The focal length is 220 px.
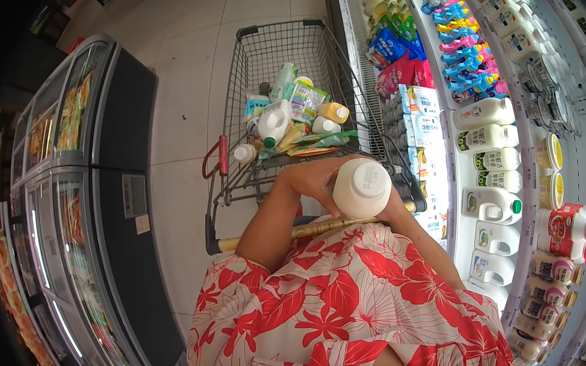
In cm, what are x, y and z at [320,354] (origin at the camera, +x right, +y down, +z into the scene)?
(1.9, 14.2, 13.7)

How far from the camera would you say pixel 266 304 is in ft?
0.710

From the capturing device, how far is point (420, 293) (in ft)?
0.693

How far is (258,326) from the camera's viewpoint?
0.618 ft

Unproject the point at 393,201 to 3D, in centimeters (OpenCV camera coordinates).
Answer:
(18.7, 3.3, 37.3)

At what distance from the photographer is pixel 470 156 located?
23.04 inches

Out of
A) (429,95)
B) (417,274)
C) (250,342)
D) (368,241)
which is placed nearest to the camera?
(250,342)

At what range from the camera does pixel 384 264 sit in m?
0.289

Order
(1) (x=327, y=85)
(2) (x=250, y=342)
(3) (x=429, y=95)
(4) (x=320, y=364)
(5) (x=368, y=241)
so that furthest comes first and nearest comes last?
1. (1) (x=327, y=85)
2. (3) (x=429, y=95)
3. (5) (x=368, y=241)
4. (2) (x=250, y=342)
5. (4) (x=320, y=364)

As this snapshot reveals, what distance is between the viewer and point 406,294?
0.222 m

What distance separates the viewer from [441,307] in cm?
18.8

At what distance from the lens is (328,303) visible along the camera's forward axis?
0.676 ft

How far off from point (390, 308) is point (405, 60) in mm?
960

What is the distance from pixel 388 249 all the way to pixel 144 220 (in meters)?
1.569

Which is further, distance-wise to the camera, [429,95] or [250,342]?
[429,95]

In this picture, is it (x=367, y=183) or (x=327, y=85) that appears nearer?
(x=367, y=183)

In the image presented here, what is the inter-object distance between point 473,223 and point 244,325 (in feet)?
2.698

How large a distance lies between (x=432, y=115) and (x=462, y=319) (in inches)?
30.28

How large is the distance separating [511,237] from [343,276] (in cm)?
64.6

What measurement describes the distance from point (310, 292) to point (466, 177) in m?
0.714

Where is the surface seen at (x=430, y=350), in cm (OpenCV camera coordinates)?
(12.1, 15.1, 12.0)

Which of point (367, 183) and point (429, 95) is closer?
point (367, 183)

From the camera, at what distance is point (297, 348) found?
16.1 centimetres
